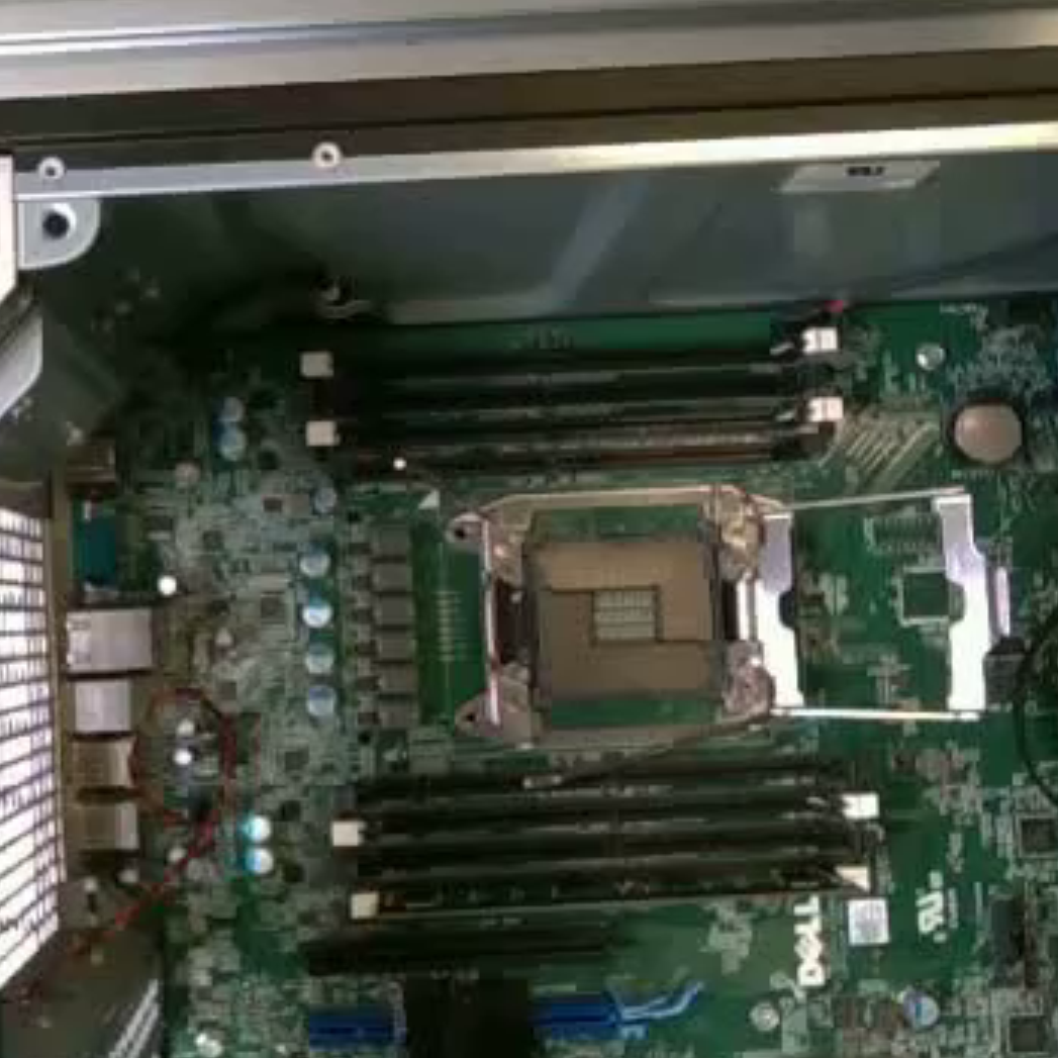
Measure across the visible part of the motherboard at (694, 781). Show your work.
True size ~ 26.4 cm
Edges: (141, 799), (1023, 771)
Size in pixels = sqrt((1023 - 141)**2 + (799 - 771)**2) = 882 px
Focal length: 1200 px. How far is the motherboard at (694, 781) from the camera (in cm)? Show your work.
Distance from the camera = focal length * true size / size in pixels = 1200 * 26.4 / 882 = 35.9 cm
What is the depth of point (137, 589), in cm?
35.9
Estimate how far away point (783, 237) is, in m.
0.293
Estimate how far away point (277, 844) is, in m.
0.356
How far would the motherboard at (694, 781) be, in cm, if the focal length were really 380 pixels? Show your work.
Distance from the camera = focal length * true size / size in pixels = 380 * 26.4 / 882 = 11.4 cm
